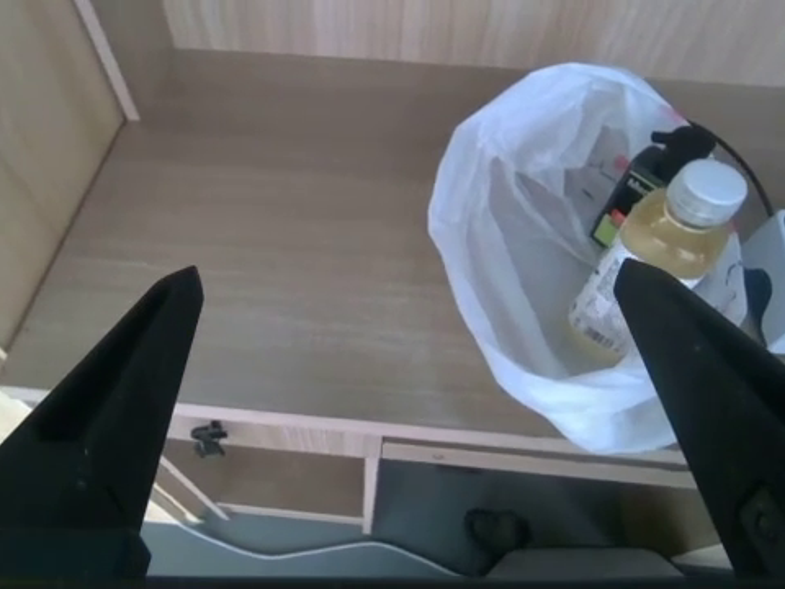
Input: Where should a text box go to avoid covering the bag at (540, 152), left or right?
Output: left
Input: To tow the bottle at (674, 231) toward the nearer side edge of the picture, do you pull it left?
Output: no
